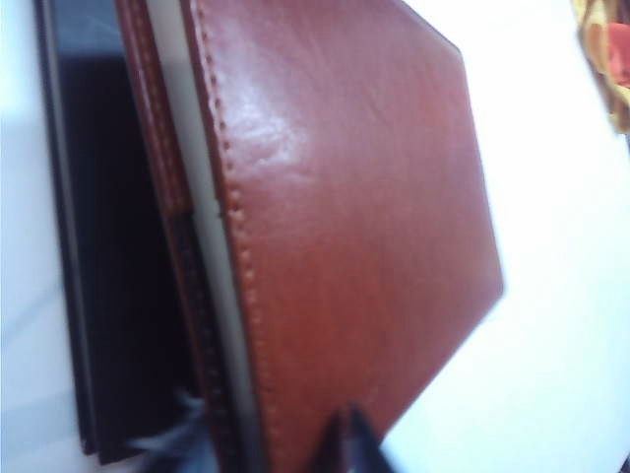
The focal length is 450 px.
Prompt: What forward distance along the gripper's pointing direction separates the fingertips from the black book near (107,276)?
Response: approximately 5.8 centimetres

Prompt: teleop check: sideways distance from claw to the black book near (107,276)?
Response: left: 6.2 centimetres

